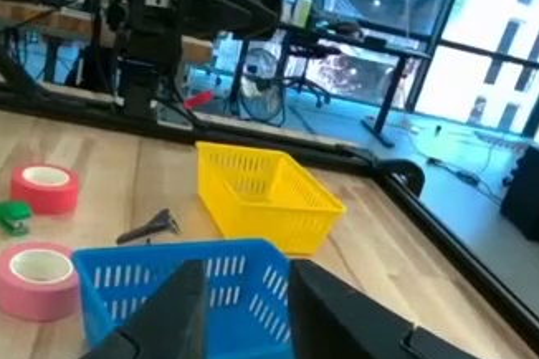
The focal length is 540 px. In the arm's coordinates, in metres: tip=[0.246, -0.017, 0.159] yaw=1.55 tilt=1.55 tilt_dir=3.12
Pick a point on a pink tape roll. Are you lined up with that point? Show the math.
Pink tape roll: at (28, 280)
Spot straight below the gripper: below the image
Error right in the image ≈ -0.103 m
Error up in the image ≈ 0.214 m
Image right, in the arm's axes = (cos(yaw), sin(yaw)) = (cos(1.55), sin(1.55)) = (0.021, 1.000)
Image up, in the arm's axes = (-sin(yaw), cos(yaw)) = (-1.000, 0.021)
Move = error right × image right + error up × image up = -0.103 × (0.021, 1.000) + 0.214 × (-1.000, 0.021) = (-0.216, -0.099) m
Target = tip + move = (0.246, -0.017) + (-0.216, -0.099) = (0.030, -0.116) m
Length of the move = √((-0.216)² + (-0.099)²) = 0.238 m
Lined up (within 0.02 m)? 0.238 ≥ 0.02, so no
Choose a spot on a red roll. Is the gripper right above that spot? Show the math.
Red roll: at (47, 184)
Spot straight below the gripper: below the image
Error right in the image ≈ -0.135 m
Error up in the image ≈ 0.365 m
Image right, in the arm's axes = (cos(yaw), sin(yaw)) = (cos(1.55), sin(1.55)) = (0.021, 1.000)
Image up, in the arm's axes = (-sin(yaw), cos(yaw)) = (-1.000, 0.021)
Move = error right × image right + error up × image up = -0.135 × (0.021, 1.000) + 0.365 × (-1.000, 0.021) = (-0.368, -0.127) m
Target = tip + move = (0.246, -0.017) + (-0.368, -0.127) = (-0.122, -0.144) m
Length of the move = √((-0.368)² + (-0.127)²) = 0.389 m
Lined up (within 0.02 m)? 0.389 ≥ 0.02, so no
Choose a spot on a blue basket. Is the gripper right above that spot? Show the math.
Blue basket: at (123, 273)
Spot straight below the gripper: below the image
Error right in the image ≈ -0.044 m
Error up in the image ≈ 0.216 m
Image right, in the arm's axes = (cos(yaw), sin(yaw)) = (cos(1.55), sin(1.55)) = (0.021, 1.000)
Image up, in the arm's axes = (-sin(yaw), cos(yaw)) = (-1.000, 0.021)
Move = error right × image right + error up × image up = -0.044 × (0.021, 1.000) + 0.216 × (-1.000, 0.021) = (-0.217, -0.039) m
Target = tip + move = (0.246, -0.017) + (-0.217, -0.039) = (0.029, -0.056) m
Length of the move = √((-0.217)² + (-0.039)²) = 0.220 m
Lined up (within 0.02 m)? 0.220 ≥ 0.02, so no
